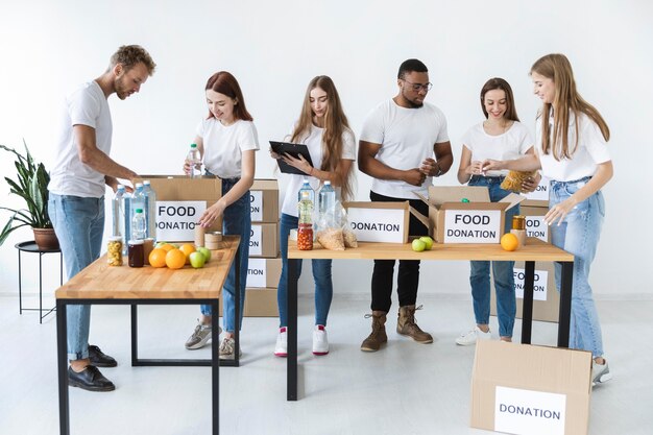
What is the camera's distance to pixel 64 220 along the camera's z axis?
10.3 feet

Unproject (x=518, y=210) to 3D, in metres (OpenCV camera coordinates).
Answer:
(1.04, -0.04, 3.83)

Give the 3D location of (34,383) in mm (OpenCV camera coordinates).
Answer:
(-1384, 787, 3363)

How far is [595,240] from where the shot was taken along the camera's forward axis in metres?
3.19

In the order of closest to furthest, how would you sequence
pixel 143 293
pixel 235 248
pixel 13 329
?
pixel 143 293 < pixel 235 248 < pixel 13 329

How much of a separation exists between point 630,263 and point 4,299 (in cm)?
448

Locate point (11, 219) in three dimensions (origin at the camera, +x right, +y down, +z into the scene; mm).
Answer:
(-1992, 13, 4488)

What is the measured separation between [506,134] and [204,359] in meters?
2.03

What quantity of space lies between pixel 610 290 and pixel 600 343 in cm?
208

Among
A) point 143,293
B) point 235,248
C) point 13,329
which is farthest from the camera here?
point 13,329

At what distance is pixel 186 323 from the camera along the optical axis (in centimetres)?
440

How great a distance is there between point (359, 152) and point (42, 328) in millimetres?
2181

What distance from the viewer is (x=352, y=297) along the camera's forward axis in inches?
203

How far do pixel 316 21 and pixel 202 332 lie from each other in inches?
90.7

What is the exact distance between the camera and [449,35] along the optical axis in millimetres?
4938

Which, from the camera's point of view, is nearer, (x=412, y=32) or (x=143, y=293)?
(x=143, y=293)

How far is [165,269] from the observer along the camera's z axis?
2.67m

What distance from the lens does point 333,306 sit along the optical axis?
4.92 m

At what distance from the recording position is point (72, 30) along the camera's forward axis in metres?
4.79

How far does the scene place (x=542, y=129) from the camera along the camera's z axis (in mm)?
3168

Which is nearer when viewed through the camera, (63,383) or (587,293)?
(63,383)

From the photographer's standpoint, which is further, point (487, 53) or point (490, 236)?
point (487, 53)

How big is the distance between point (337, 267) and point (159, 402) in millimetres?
2213
